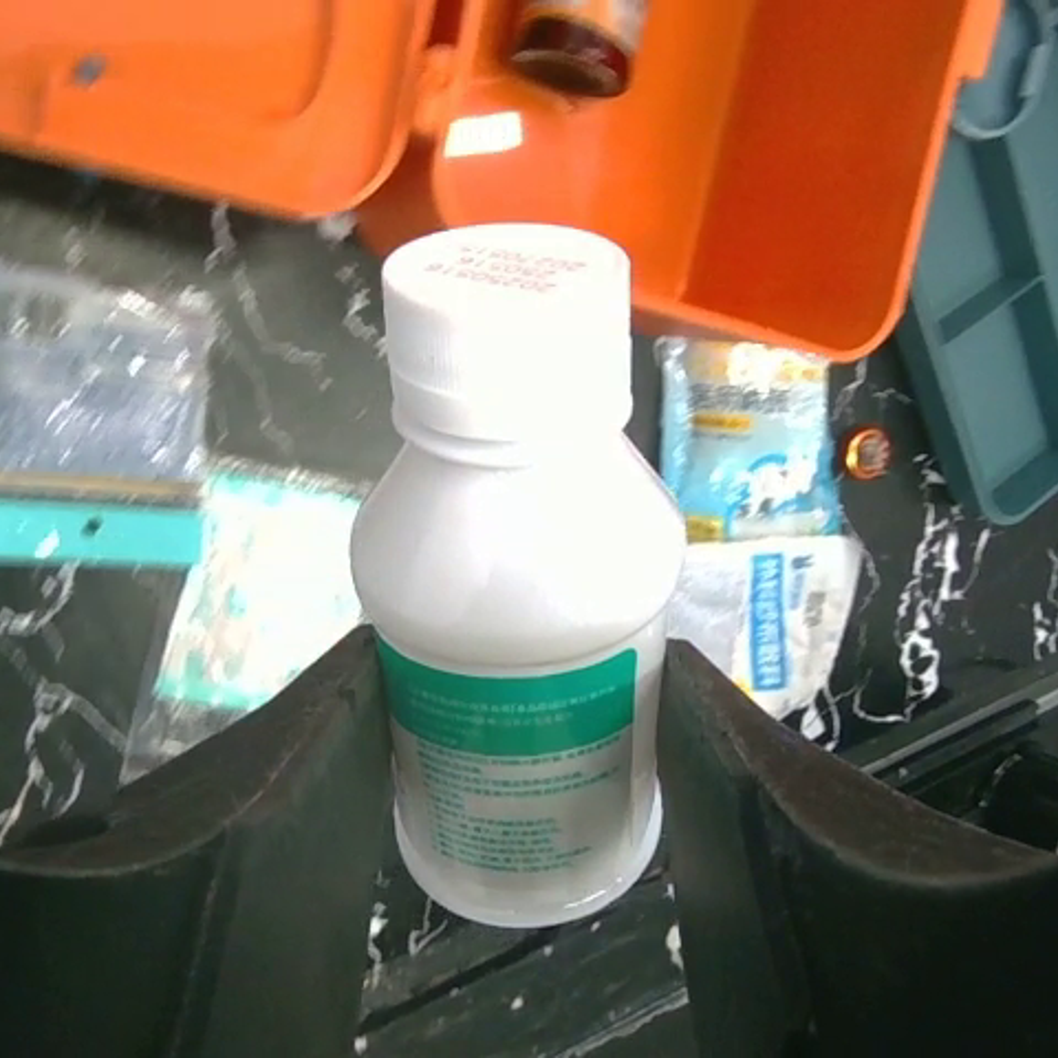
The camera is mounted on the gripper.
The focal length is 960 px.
the bottle at 519,527 measured width = 4.2 centimeters
the white packet at 759,607 vs the green label at 565,710 nearer camera = the green label
the bottle at 519,527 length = 9.9 centimeters
the dark teal divided tray observed depth = 48.3 centimeters
d(the bottle at 519,527, the green label at 565,710) = 2.5 centimeters
